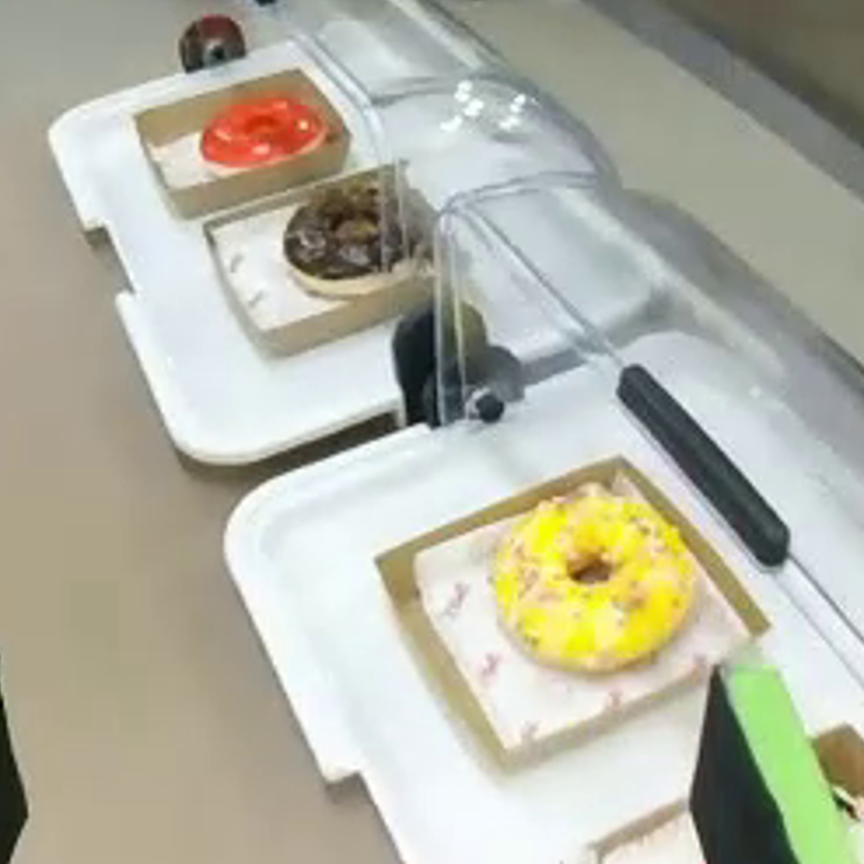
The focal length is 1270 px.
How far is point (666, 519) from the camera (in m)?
0.593
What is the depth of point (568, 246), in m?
0.519
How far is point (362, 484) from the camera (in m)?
0.659
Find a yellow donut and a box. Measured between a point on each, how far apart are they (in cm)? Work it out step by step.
Yellow donut: pixel (592, 578), depth ≈ 59.0 cm
Box: pixel (743, 624), depth ≈ 55.0 cm
Difference in the image plane ≈ 6.6 cm
Depth difference = 59.0 − 55.0 = 4.0 cm
Total distance = √(difference in the image plane² + depth difference²) = √(6.6² + 4.0²) = 7.7 cm
